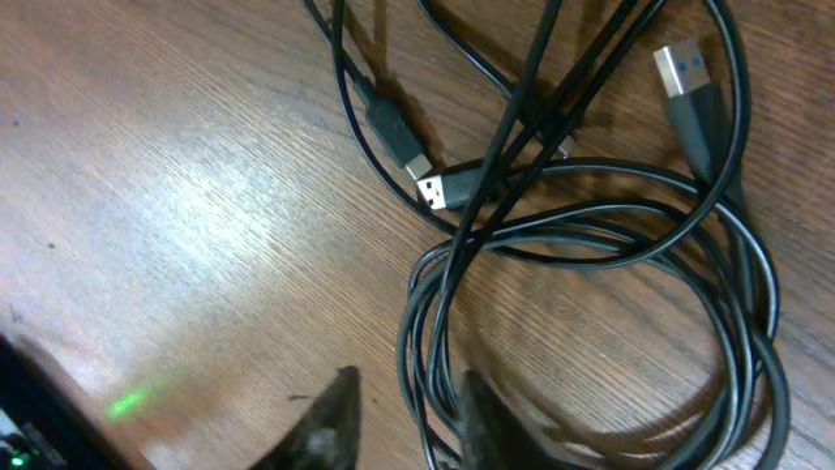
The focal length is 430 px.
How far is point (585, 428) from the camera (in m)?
0.15
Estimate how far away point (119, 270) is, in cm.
25.8
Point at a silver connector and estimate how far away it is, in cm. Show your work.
Position in the image: (680, 60)
Edge pixels: (673, 44), (691, 91)
Size in pixels = sqrt((691 - 673)^2 + (91 - 44)^2) = 50 px
Actual size ≈ 1.3 cm
Distance = focal length * actual size / size in pixels = 430 * 1.3 / 50 = 11.2 cm
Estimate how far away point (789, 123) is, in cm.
10.9
